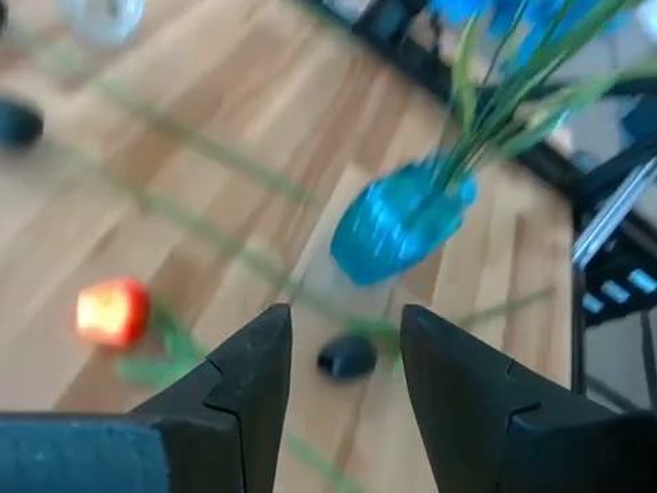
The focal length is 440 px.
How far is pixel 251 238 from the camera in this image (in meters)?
0.37

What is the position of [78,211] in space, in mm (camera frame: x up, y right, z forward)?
(25, -179, 309)

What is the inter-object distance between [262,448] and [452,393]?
0.111ft

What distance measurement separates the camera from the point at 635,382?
1977 mm

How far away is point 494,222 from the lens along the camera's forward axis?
0.54 meters

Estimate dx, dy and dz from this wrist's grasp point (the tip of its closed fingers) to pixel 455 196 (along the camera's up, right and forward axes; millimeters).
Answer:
(55, 84, 208)

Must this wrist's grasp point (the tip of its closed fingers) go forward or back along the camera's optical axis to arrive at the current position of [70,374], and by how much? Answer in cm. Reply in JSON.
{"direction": "forward", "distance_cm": 15.2}

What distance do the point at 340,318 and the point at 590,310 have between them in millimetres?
599

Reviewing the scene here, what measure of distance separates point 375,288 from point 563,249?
320 millimetres

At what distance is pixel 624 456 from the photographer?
0.04m

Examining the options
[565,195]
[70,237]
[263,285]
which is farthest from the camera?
[565,195]

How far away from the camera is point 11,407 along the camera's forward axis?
24.1 cm

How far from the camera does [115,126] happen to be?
0.35 meters

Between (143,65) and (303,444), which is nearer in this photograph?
(303,444)

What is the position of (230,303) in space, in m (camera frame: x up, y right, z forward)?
(-0.043, -0.075, 0.334)

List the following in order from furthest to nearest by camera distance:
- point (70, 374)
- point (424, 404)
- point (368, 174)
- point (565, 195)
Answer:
point (565, 195), point (368, 174), point (70, 374), point (424, 404)

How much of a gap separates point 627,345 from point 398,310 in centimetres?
216.3

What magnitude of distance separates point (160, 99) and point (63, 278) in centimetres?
18.7

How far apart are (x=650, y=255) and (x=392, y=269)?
21.14 inches

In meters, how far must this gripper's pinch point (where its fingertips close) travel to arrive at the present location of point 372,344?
0.28

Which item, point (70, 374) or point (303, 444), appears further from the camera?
point (303, 444)

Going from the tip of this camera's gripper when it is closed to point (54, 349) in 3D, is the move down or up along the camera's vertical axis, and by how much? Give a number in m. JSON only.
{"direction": "down", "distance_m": 0.044}

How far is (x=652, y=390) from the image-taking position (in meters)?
1.99

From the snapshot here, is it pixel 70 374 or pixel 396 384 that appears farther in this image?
pixel 396 384

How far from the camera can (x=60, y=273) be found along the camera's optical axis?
285mm

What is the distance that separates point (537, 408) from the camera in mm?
60

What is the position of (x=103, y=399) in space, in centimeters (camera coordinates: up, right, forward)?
(-9.4, -13.8, 26.5)
